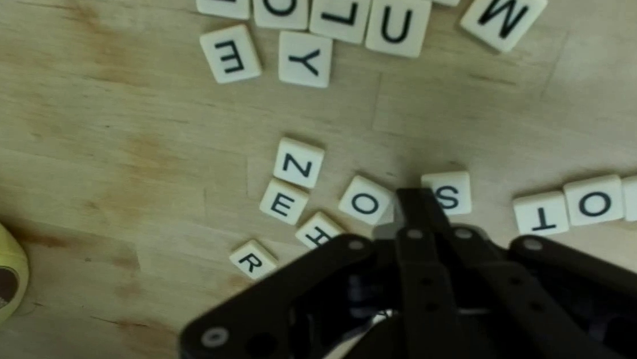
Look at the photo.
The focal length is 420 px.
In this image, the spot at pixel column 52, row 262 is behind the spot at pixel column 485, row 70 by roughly 12cm.
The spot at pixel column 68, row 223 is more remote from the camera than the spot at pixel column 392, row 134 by 7cm.
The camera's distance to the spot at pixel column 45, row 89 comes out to 19cm.
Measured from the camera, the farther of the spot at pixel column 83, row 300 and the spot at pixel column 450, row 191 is the spot at pixel column 83, row 300.
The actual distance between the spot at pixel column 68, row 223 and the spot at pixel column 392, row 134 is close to 18cm.
